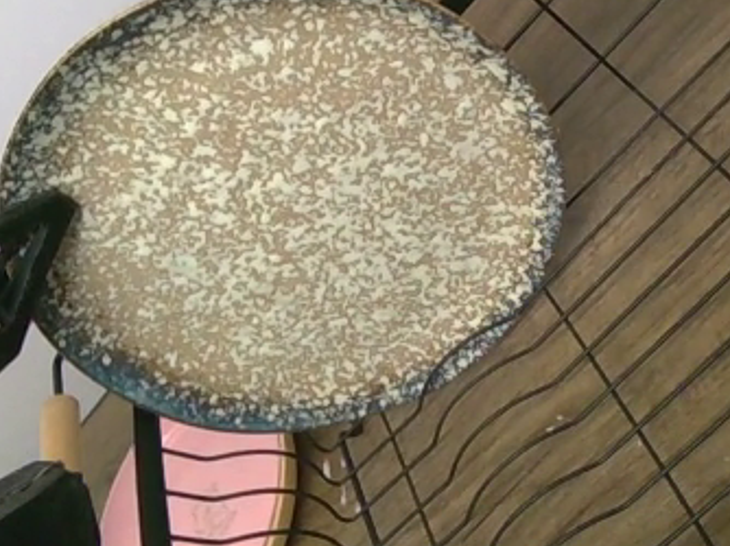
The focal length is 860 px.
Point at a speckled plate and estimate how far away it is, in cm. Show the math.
Location: (309, 173)
Edges: (53, 266), (547, 119)
Size in the image = sqrt((547 - 53)^2 + (266 - 119)^2) = 515 px
Real size ≈ 25.6 cm
Depth = focal length * real size / size in the image = 860 * 25.6 / 515 = 42.7 cm
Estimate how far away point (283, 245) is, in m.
0.45
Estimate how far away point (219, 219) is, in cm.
43.1
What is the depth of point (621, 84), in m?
0.54
